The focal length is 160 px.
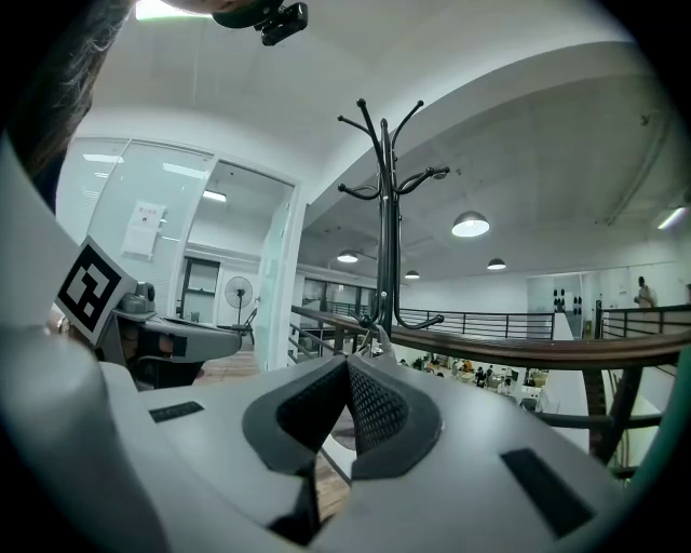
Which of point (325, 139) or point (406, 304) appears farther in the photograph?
point (406, 304)

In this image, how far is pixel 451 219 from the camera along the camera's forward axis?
3.472 metres

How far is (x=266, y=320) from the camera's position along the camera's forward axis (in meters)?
1.635

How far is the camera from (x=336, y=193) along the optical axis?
154.9 centimetres

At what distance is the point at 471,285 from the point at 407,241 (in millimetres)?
2478

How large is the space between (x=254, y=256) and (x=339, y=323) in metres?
3.663

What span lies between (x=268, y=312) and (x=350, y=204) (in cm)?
284.4

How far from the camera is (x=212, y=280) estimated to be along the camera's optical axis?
3.590 meters

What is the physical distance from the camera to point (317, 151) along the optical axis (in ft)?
6.020

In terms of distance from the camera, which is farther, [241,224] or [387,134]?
[241,224]

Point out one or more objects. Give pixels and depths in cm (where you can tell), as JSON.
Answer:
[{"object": "coat rack", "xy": [387, 216], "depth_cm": 38.6}, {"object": "railing", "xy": [539, 350]}, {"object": "fan", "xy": [240, 291], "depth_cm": 368.0}]

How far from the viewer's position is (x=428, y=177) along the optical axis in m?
0.319

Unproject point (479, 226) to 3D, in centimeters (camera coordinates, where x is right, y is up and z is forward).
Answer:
(174.9, 64.2, 174.6)

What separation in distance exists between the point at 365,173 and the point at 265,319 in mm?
1778

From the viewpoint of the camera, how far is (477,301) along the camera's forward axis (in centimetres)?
417.3

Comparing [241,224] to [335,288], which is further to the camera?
[335,288]

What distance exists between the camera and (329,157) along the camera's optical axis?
65.77 inches

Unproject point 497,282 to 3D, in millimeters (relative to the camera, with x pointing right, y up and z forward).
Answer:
(4393, -210, 3765)
